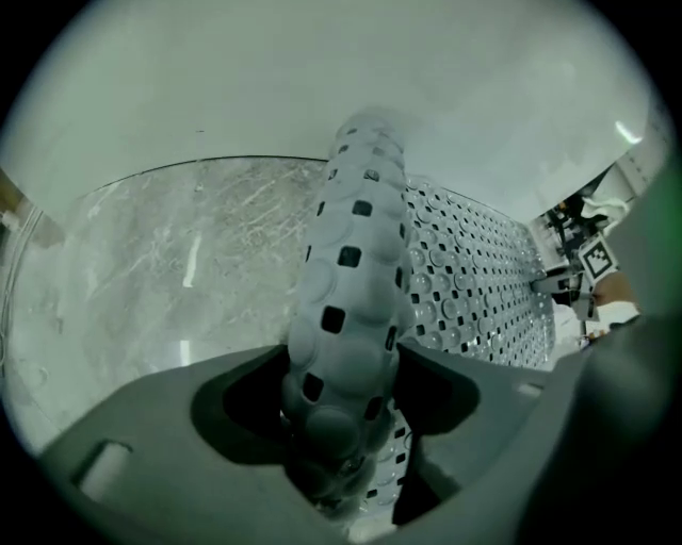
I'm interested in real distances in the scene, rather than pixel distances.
Measure how far the spot at (460, 207) and the spot at (259, 157) are from each other.
Answer: 29.1 centimetres.
How far is the spot at (460, 207) from me, looking through this camera?
Answer: 21.3 centimetres.
Between the spot at (305, 162) and the spot at (227, 265), what's closest to the camera?
Answer: The spot at (227, 265).
